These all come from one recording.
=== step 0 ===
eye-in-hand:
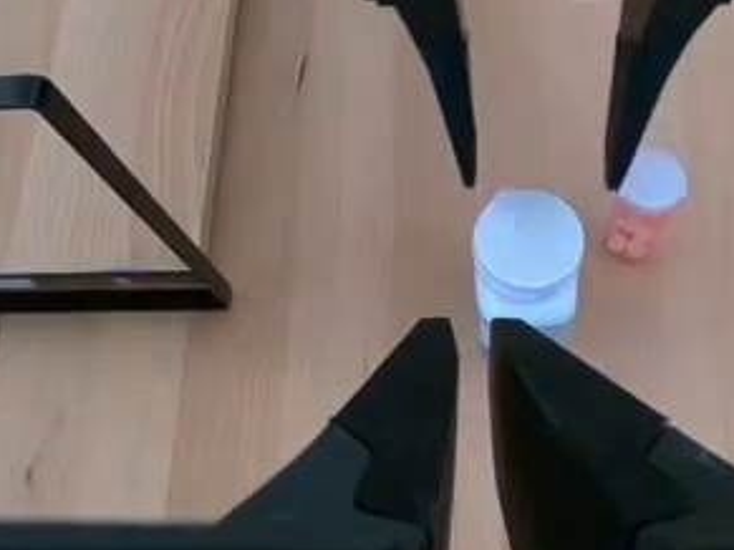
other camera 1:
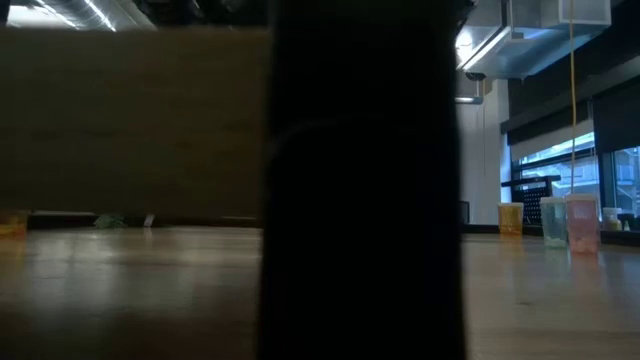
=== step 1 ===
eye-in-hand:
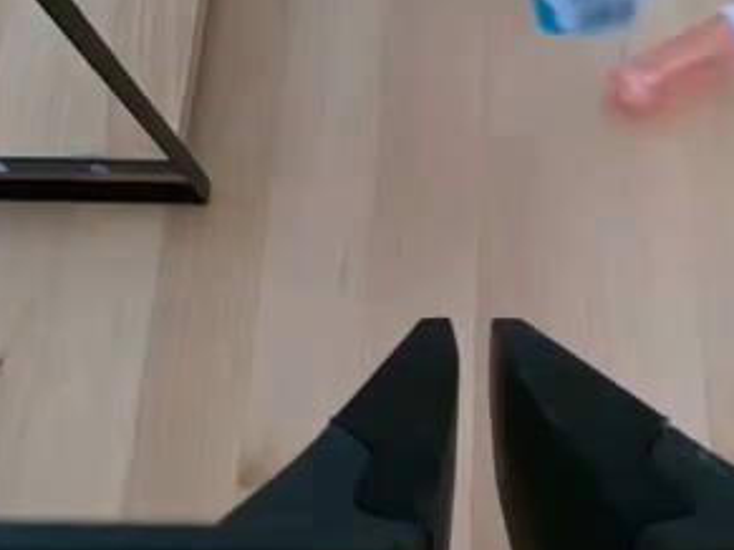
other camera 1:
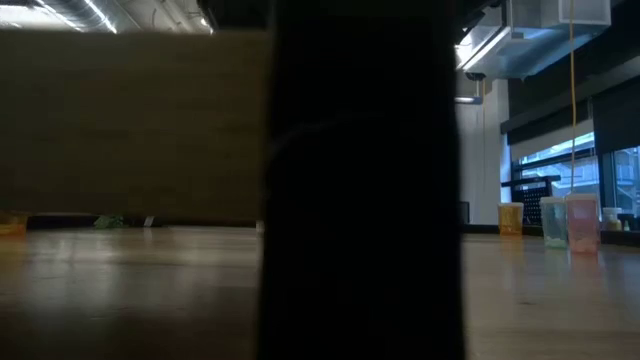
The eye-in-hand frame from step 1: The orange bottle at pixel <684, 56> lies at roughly 37 cm from the camera.
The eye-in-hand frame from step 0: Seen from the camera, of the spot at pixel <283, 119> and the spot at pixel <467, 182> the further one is the spot at pixel <283, 119>.
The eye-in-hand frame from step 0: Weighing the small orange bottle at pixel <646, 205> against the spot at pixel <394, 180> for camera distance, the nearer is the small orange bottle at pixel <646, 205>.
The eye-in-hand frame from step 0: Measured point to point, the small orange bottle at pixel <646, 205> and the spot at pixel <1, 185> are 28 cm apart.
